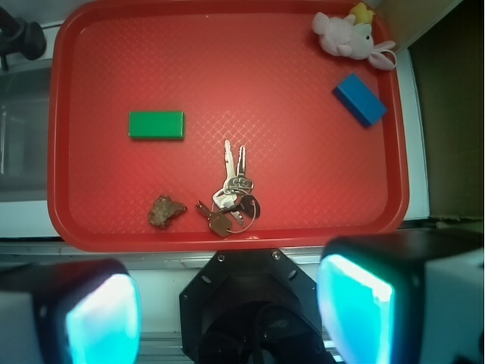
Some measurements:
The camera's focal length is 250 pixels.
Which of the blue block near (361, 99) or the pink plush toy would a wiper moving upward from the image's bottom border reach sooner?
the blue block
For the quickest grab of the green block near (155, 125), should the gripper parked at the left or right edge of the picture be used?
left
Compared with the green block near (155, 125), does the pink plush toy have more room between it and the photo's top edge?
no
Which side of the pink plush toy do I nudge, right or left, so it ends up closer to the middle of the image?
right
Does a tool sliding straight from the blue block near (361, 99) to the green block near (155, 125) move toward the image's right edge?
no
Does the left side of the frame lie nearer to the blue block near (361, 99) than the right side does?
no
